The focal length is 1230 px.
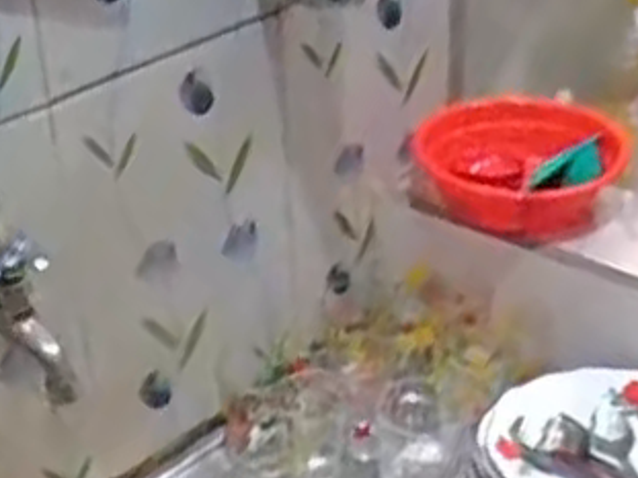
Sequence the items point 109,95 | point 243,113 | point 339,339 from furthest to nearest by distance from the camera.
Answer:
point 339,339 > point 243,113 > point 109,95

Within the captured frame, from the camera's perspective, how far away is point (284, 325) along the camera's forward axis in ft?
3.880

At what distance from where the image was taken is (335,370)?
3.780 ft

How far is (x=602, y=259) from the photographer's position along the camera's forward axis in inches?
44.98

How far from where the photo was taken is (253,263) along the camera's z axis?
44.68 inches

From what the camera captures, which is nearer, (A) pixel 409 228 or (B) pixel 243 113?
(B) pixel 243 113

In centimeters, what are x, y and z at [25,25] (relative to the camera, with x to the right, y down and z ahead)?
(-20.6, -15.0, 86.0)

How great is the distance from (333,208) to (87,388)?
307 millimetres

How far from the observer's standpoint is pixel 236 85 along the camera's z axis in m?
1.035

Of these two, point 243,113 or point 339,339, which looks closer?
point 243,113

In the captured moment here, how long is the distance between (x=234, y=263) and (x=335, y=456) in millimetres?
200

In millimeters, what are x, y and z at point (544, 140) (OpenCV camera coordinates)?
(222, -97, 1223)

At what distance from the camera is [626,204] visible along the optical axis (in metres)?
1.161

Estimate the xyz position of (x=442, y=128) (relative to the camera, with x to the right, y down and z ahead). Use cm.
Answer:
(11.3, -10.2, 113.9)

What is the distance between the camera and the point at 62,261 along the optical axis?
3.253 feet

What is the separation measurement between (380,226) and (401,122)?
0.353 feet

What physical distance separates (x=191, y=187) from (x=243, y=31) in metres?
0.141

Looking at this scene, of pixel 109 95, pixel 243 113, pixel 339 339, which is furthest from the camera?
pixel 339 339

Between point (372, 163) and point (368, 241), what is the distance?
8.4cm

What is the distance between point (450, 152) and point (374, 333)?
0.612ft

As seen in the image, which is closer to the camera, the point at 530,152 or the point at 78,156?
the point at 78,156

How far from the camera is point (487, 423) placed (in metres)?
1.100

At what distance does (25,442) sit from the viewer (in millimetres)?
1013
